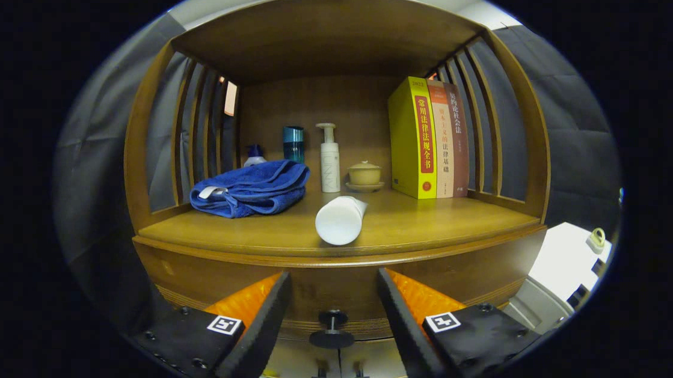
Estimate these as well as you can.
**Say how far the small blue-capped bottle at <254, 154> is from the white pump bottle at <329, 158>. Report lengths in meters.**
Approx. 0.198 meters

**Which is farther away in this picture, the folded blue towel at <253, 189> or the white tube at <341, 219>?**
The folded blue towel

**What's the distance to the saucer at <364, 188> from the camera position in meters?**
Approx. 0.445 meters

**Work out how far the saucer at <364, 188> is from point <213, 182>. Report lengths in meters.**
Approx. 0.313 meters

**Along the viewing direction, how far away is the white pump bottle at <329, 158> in meters?**
Approx. 0.476 meters

**What's the distance from my viewpoint to the teal bottle at <293, 144> in meters?**
Approx. 0.466 meters

**What's the camera's distance to the small blue-capped bottle at <254, 154> in meters?**
Approx. 0.479 meters

**Which is more close to camera, point <413, 285> or point <247, 140>?**
Point <413, 285>

